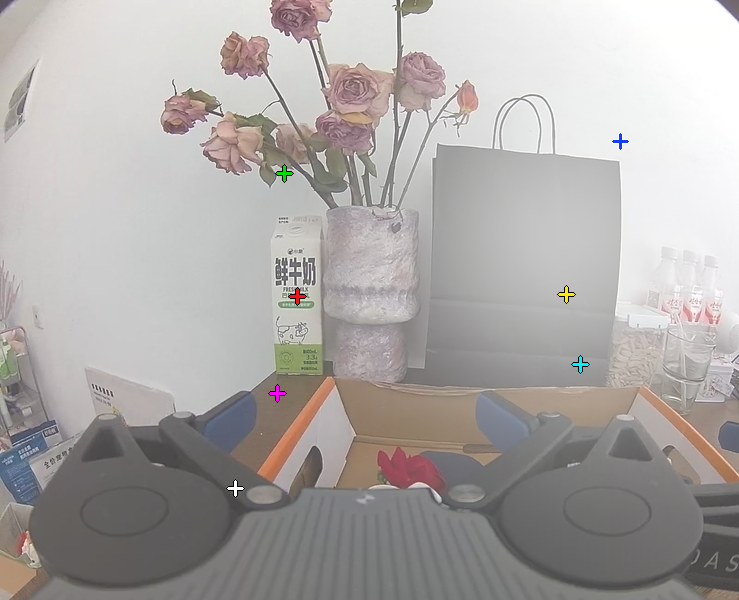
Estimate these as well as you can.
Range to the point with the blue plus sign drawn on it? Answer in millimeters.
406
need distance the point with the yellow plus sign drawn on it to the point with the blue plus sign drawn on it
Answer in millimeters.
313
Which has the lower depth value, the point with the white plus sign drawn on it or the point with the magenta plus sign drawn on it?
point with the white plus sign drawn on it
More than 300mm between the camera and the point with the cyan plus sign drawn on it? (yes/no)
Yes.
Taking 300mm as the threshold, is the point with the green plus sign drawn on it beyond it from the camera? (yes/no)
Yes.
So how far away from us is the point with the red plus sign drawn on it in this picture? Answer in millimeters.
478
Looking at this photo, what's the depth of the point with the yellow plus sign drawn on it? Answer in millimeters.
381
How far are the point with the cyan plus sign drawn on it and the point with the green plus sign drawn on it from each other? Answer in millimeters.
545
